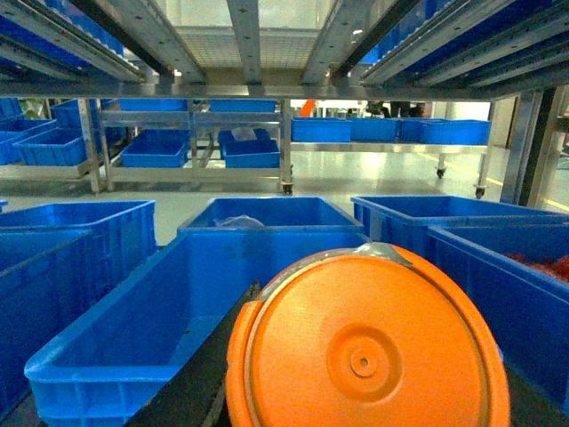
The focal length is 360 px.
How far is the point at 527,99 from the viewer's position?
0.928m

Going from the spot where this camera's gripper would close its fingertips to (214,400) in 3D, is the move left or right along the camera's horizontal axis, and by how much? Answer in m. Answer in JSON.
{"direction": "left", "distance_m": 0.022}

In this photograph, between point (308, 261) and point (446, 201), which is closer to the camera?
point (308, 261)

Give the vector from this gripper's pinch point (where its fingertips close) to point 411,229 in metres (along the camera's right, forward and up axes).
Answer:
(0.234, 0.622, 0.006)

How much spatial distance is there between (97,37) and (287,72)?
1.459 feet

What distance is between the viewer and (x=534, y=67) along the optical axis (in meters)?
0.769

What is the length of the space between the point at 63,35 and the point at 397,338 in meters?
0.701

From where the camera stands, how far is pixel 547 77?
0.831 metres

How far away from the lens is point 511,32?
55.2 centimetres

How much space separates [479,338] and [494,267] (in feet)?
1.631

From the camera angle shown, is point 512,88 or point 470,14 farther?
point 512,88

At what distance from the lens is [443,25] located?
1.644 ft

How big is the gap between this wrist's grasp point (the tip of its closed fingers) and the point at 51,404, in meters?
0.228

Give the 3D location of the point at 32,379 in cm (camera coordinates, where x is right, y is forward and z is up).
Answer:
(-15.9, 21.9, -9.8)

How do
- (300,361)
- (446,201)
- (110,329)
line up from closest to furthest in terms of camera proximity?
(300,361), (110,329), (446,201)

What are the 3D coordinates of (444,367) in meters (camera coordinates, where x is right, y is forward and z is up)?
(0.028, 0.064, -0.027)

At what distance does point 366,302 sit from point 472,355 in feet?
0.075

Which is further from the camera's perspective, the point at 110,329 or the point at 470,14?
the point at 470,14

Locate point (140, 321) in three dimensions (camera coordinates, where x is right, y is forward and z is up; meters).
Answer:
(-0.167, 0.397, -0.112)

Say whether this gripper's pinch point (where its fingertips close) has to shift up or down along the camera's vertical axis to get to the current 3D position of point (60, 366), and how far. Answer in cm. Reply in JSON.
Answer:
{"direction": "down", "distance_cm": 7.7}

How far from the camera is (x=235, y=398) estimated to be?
62mm

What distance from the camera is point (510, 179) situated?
0.994 meters

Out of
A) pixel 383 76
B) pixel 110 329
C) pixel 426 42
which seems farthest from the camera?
pixel 383 76

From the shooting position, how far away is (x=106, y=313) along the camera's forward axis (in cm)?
31.5

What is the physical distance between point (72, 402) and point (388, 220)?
0.715 m

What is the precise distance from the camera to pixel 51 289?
1.707ft
